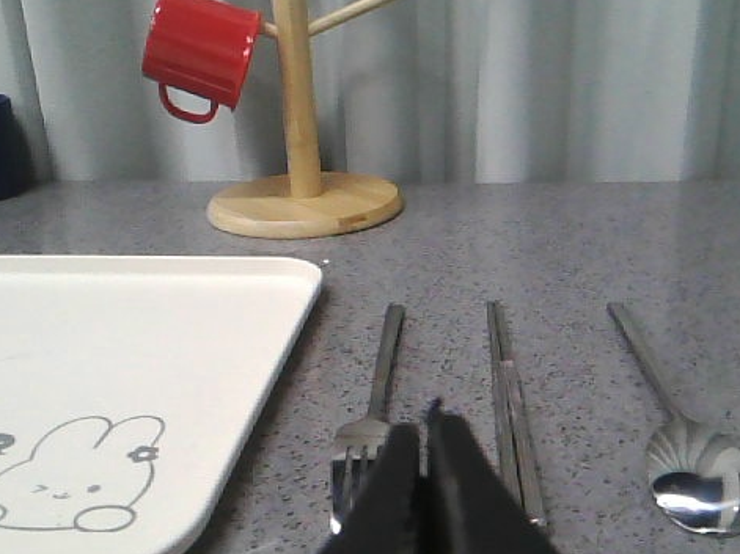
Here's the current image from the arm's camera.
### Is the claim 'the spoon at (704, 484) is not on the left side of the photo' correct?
yes

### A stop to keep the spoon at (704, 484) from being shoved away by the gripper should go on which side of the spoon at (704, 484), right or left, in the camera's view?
right

